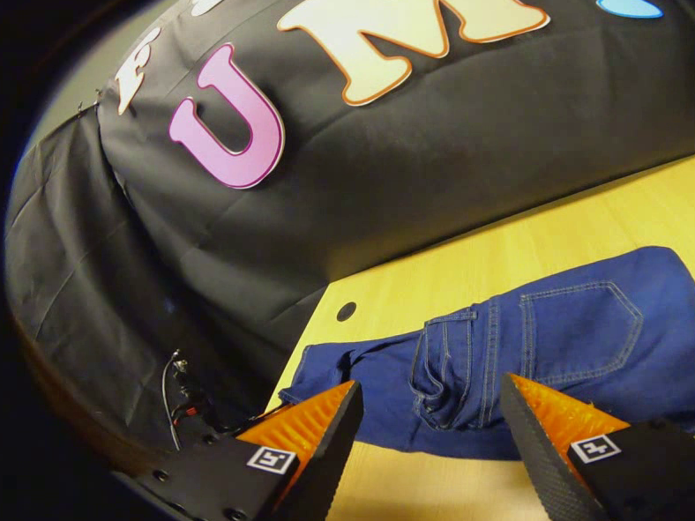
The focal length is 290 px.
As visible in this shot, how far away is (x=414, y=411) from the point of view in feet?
0.960

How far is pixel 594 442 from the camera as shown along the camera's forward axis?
0.141 feet

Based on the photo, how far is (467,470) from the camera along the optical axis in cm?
19.6

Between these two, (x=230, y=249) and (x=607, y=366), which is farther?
(x=230, y=249)

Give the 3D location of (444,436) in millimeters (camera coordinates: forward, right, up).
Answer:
(233, 87, -215)

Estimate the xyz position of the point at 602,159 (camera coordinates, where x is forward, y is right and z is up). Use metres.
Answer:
(0.295, 0.404, 0.203)

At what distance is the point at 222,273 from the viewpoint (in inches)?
31.40

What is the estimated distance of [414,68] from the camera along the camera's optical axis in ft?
1.049

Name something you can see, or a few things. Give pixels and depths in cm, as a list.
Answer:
- jeans (567,354): 17.8 cm

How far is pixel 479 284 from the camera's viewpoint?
0.412m

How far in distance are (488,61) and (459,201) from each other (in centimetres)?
28.3

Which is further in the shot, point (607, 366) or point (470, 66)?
point (470, 66)

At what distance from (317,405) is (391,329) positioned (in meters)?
0.363

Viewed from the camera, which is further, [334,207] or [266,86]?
[334,207]

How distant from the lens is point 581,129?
0.278 meters

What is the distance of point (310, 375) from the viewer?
48.7 centimetres

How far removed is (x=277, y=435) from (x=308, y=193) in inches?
19.86

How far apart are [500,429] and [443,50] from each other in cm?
54.4
